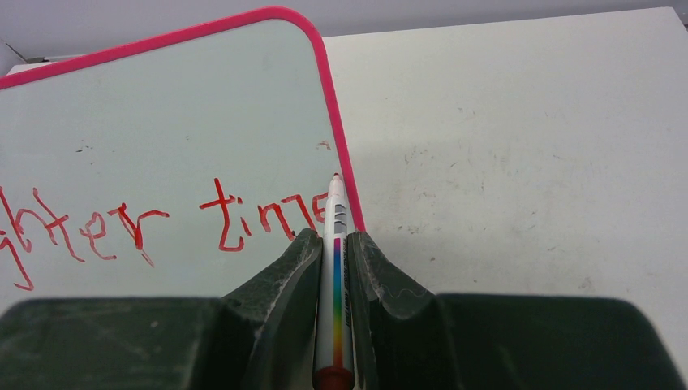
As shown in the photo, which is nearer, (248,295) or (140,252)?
(248,295)

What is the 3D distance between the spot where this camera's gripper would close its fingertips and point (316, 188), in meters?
0.058

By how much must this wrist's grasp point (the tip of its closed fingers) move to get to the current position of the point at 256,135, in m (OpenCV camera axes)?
(-0.043, -0.051, 0.044)

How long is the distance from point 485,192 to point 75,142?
341 millimetres

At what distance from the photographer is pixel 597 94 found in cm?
39.7

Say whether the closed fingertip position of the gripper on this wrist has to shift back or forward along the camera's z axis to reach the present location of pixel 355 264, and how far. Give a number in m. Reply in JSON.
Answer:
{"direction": "back", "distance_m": 0.046}

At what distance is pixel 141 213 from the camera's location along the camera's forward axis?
21.1 cm

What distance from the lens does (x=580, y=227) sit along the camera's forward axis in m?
0.326

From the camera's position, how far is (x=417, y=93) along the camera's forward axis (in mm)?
445

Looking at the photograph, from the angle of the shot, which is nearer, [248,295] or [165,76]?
[248,295]

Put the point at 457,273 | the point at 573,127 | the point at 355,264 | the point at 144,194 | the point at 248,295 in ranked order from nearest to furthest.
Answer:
1. the point at 248,295
2. the point at 355,264
3. the point at 144,194
4. the point at 457,273
5. the point at 573,127

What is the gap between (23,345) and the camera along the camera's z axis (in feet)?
0.096

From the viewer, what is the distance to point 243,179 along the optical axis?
202mm

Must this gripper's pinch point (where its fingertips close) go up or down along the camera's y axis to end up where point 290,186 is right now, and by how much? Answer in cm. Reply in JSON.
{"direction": "up", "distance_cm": 2.3}

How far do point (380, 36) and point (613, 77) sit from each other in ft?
0.977

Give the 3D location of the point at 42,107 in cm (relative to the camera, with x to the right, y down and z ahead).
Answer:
(-16.6, -4.8, 19.3)

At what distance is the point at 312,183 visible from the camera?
0.201 metres

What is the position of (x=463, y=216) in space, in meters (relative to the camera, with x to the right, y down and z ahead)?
(0.122, 0.022, 0.351)

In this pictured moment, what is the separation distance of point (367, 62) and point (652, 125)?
33.6 cm

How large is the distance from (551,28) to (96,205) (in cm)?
54.4

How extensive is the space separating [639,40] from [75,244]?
0.614 meters

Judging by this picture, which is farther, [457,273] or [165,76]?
[457,273]

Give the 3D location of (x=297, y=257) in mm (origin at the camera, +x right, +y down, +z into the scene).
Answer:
(-13, 19, 106)

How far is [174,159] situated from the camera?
200 mm

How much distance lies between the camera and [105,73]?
0.186 meters

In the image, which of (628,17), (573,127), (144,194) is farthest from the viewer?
(628,17)

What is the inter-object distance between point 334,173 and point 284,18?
0.273 feet
